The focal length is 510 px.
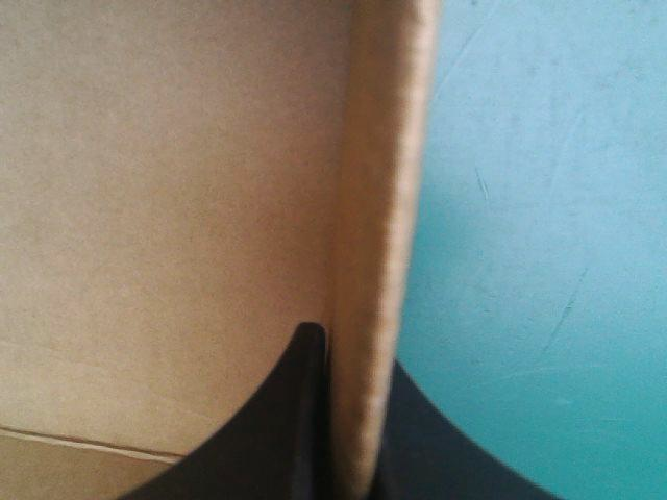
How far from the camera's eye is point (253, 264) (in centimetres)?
16.7

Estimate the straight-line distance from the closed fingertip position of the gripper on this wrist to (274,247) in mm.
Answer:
54

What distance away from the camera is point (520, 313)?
0.568ft

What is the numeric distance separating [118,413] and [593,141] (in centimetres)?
18.2

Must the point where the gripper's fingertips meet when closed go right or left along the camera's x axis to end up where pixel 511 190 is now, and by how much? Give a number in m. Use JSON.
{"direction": "right", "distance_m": 0.055}

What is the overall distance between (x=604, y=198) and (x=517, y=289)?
39 mm

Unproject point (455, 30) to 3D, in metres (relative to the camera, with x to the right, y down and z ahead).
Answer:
(0.037, -0.058, 0.154)

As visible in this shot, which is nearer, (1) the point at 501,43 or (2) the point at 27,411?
(1) the point at 501,43

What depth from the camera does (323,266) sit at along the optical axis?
0.545ft

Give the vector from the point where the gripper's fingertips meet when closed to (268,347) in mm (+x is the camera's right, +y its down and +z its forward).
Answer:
(-23, 9, 51)

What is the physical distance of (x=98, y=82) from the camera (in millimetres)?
156

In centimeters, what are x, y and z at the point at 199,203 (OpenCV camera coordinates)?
(-4.2, -0.7, 16.3)

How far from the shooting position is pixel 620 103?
15.7 centimetres

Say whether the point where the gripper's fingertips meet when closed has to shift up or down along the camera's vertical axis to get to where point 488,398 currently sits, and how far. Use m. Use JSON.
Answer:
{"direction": "down", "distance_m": 0.028}

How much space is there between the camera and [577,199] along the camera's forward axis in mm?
164

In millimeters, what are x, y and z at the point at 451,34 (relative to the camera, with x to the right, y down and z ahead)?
(36, -57, 154)

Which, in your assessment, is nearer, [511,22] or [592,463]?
[511,22]

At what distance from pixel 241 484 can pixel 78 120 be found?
134 mm

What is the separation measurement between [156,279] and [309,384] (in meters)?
0.10

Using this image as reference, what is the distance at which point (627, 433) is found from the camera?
182mm

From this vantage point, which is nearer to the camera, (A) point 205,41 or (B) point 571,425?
(A) point 205,41

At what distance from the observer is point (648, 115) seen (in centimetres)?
15.7

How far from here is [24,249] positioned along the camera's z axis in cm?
17.0

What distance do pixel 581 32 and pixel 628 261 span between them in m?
0.07

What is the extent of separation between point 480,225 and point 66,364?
14.8 cm
